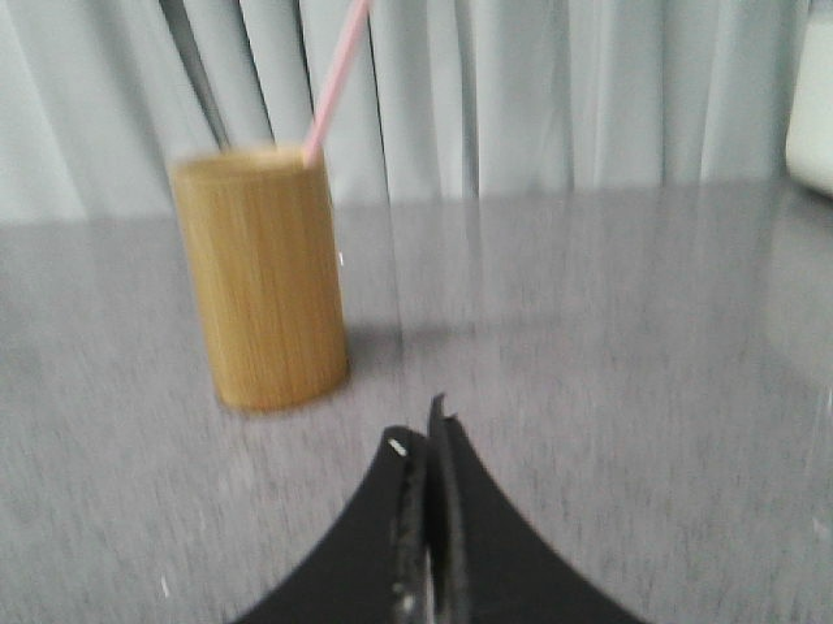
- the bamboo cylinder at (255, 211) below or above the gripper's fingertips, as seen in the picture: above
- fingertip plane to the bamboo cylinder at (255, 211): 21.4 cm
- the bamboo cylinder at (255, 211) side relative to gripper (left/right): left
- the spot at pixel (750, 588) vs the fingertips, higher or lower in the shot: lower
